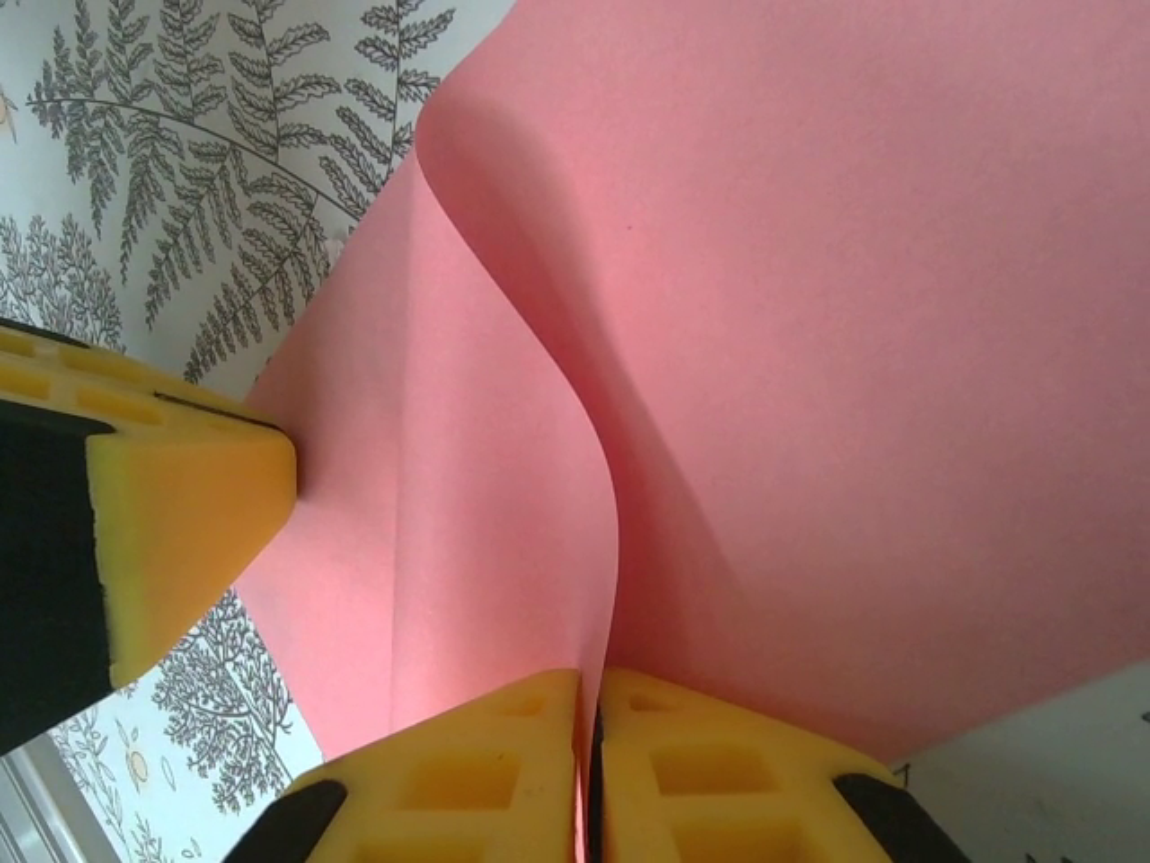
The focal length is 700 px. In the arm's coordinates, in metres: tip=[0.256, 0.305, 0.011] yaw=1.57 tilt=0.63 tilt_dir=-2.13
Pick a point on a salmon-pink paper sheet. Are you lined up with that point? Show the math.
Salmon-pink paper sheet: at (737, 306)
Spot straight below the gripper: (593, 694)
Gap right in the image ≈ 0.021 m
Gap up in the image ≈ 0.050 m
Image right, in the arm's axes = (cos(yaw), sin(yaw)) = (cos(1.57), sin(1.57)) = (0.001, 1.000)
Image up, in the arm's axes = (-sin(yaw), cos(yaw)) = (-1.000, 0.001)
Move = gap right × image right + gap up × image up = 0.021 × (0.001, 1.000) + 0.050 × (-1.000, 0.001) = (-0.050, 0.021) m
Target = tip + move = (0.256, 0.305) + (-0.050, 0.021) = (0.206, 0.326) m
Distance to move = √((-0.050)² + 0.021²) = 0.054 m
Lined up (within 0.02 m)? 0.054 ≥ 0.02, so no
